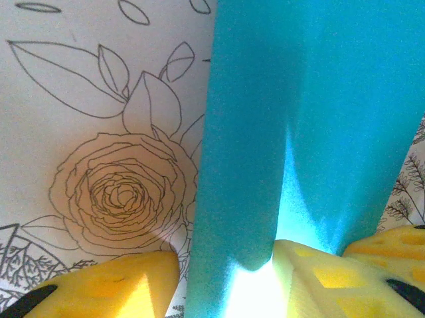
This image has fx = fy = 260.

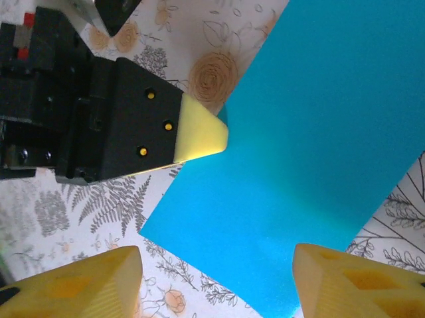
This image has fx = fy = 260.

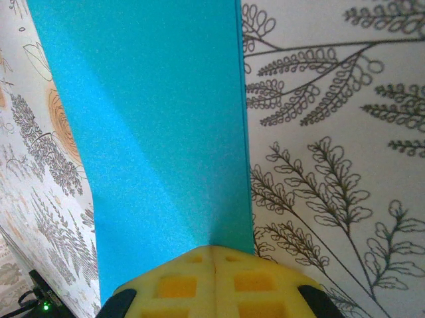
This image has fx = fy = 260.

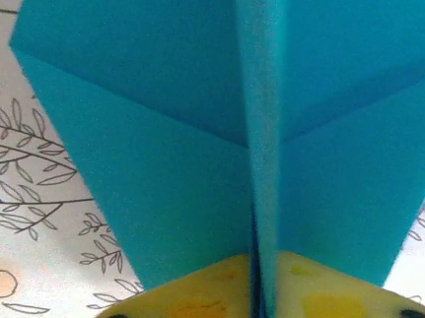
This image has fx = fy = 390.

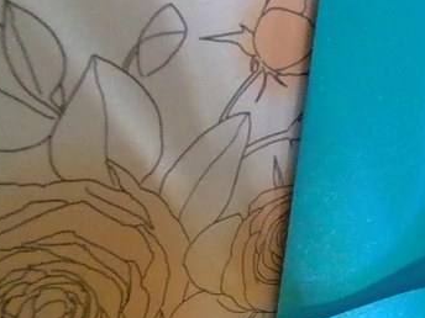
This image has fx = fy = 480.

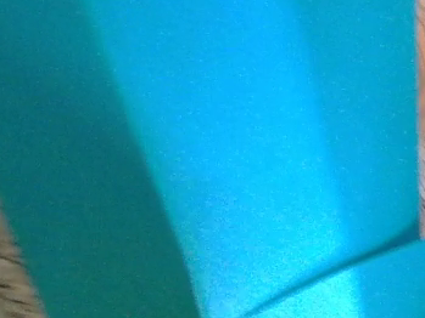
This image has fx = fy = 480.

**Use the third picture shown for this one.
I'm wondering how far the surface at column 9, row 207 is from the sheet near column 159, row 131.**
approx 40.5 cm

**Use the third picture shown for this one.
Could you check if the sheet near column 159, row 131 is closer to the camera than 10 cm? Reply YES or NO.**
YES.

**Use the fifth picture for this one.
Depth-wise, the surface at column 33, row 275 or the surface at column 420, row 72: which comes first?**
The surface at column 33, row 275 is closest.

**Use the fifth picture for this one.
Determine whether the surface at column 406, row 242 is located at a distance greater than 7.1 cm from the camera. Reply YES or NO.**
YES.

